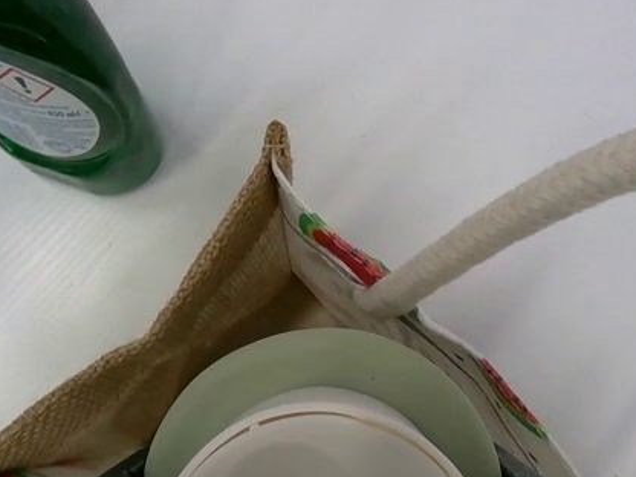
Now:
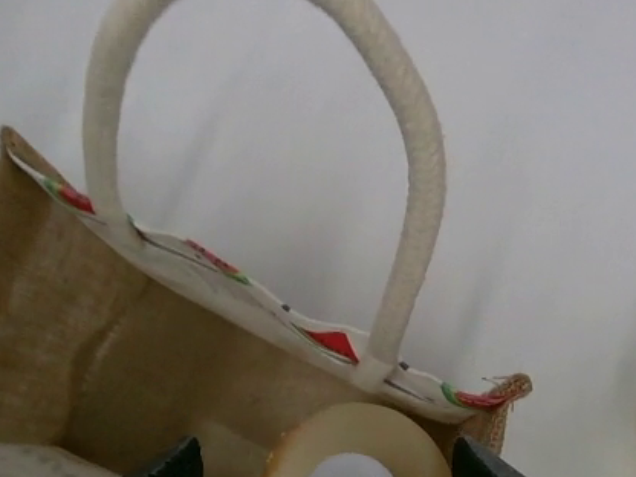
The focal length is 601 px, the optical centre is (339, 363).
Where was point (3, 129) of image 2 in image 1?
[274, 124]
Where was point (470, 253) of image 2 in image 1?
out of view
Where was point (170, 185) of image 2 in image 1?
[337, 164]
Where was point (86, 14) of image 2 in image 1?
out of view
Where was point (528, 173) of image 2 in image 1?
out of view
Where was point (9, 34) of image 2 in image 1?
out of view
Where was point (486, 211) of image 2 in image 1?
out of view
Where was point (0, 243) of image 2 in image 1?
[220, 269]
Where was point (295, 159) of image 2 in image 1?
[488, 180]
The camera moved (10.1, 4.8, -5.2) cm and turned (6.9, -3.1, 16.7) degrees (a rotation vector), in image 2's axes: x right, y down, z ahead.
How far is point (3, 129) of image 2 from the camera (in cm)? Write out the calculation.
In image 1: (274, 124)
Lens distortion: small
Without the rotation = (274, 124) rotated by (-6.9, 3.1, -16.7) degrees = (255, 227)
Parallax in x = 255 - 3 = 252 px
Pixels from centre = 255 - 339 = -84 px
Depth = (focal length × move right - pixels from centre × move ahead) / parallax = (601 × 10.1 - (-84) × (-5.2)) / 252 = (6070.1 - 436.8) / 252 = 5633.3 / 252 = 22.4 cm
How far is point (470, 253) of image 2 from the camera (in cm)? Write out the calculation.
In image 1: out of view, so can't triangulate
Depth by eye ≈ 36.5 cm
